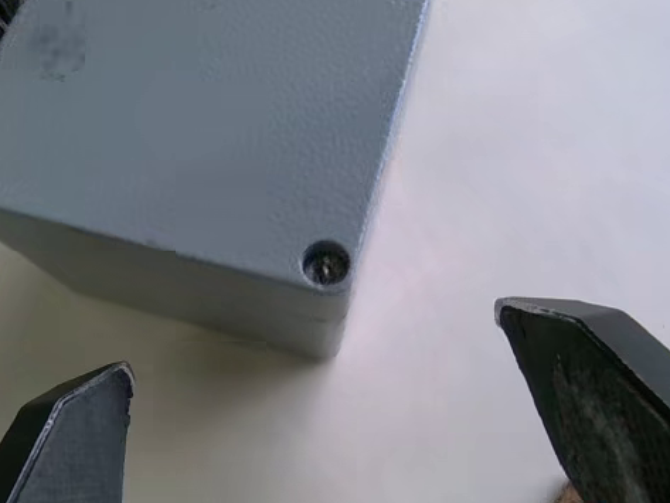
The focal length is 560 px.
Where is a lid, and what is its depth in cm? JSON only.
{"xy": [201, 119], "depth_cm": 8.8}
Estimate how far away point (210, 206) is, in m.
0.085
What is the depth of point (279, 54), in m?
0.090
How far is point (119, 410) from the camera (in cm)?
9.8
